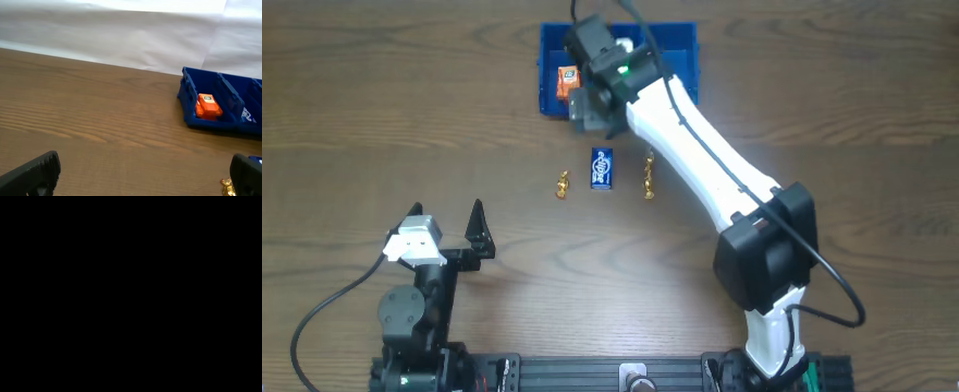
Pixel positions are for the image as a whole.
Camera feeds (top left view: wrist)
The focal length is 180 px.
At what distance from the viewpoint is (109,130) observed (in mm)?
351

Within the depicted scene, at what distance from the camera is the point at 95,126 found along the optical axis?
357 mm

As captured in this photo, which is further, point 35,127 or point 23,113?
point 23,113

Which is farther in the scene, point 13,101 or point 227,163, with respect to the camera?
point 13,101

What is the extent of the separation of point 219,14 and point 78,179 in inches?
21.51

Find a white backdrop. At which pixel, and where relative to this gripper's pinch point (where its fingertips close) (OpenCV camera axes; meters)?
[134, 32], offset (0.007, -0.241, 0.462)

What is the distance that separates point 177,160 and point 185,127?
97 millimetres

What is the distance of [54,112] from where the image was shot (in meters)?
0.376

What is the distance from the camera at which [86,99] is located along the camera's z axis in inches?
16.86

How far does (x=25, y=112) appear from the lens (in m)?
0.368

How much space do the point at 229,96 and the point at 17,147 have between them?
42.3cm

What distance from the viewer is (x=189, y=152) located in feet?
1.063

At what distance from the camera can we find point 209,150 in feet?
1.094

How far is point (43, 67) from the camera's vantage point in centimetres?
54.3

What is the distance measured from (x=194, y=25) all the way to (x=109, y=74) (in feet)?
0.982

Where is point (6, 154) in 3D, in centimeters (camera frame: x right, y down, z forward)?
(-19.1, 8.8, 28.1)

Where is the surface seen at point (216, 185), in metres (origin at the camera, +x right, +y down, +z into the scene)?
(0.136, 0.140, 0.272)

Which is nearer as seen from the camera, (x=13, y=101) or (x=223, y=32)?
(x=13, y=101)
